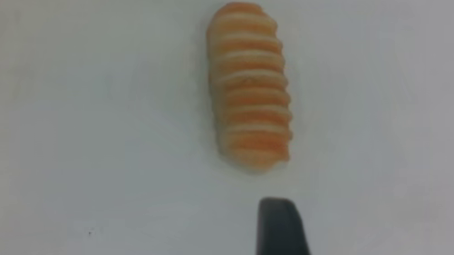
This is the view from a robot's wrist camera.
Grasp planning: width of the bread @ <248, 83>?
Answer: Approx. 61 millimeters
